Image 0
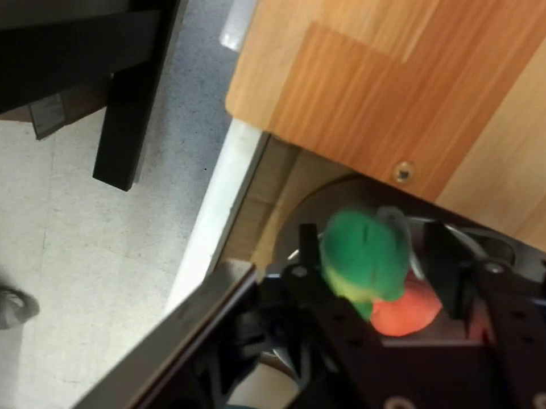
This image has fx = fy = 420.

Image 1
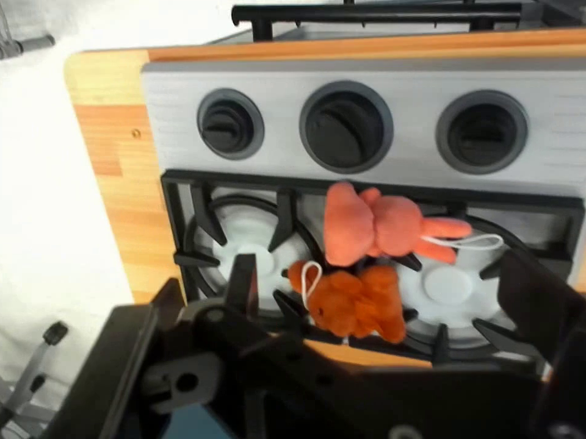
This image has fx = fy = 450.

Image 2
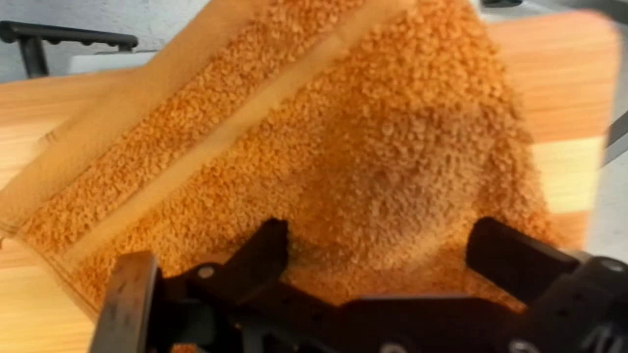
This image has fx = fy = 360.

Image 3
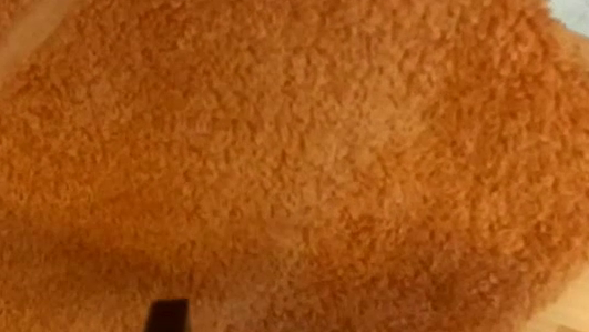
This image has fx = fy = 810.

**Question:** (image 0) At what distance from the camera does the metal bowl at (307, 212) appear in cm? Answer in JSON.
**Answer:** {"value_cm": 23.1}

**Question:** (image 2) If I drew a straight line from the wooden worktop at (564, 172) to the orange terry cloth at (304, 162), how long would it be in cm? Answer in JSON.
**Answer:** {"value_cm": 10.8}

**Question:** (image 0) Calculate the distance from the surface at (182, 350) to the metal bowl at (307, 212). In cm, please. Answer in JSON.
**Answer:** {"value_cm": 15.1}

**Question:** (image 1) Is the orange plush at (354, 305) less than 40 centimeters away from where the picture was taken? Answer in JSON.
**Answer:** {"value": true}

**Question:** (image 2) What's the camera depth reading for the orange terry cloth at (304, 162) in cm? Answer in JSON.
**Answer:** {"value_cm": 13.2}

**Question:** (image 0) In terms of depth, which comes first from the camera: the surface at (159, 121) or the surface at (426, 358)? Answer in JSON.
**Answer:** {"value": "surface at (426, 358)"}

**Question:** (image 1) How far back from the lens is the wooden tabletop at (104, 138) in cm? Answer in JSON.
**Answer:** {"value_cm": 36.2}

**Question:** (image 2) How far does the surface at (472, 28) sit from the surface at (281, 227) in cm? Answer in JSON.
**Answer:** {"value_cm": 9.4}

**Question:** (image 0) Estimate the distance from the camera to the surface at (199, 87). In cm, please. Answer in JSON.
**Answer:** {"value_cm": 79.7}

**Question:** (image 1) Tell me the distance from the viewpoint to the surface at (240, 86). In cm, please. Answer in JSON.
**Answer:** {"value_cm": 28.7}

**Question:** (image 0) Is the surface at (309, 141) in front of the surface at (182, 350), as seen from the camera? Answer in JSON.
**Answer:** {"value": false}

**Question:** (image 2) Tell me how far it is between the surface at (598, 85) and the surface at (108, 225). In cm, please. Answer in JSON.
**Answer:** {"value_cm": 19.6}

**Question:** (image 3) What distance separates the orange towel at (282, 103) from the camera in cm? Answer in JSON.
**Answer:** {"value_cm": 20.2}

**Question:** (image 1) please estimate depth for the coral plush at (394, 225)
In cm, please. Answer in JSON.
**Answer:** {"value_cm": 25.6}

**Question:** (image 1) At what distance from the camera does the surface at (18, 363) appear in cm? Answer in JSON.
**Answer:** {"value_cm": 169.3}

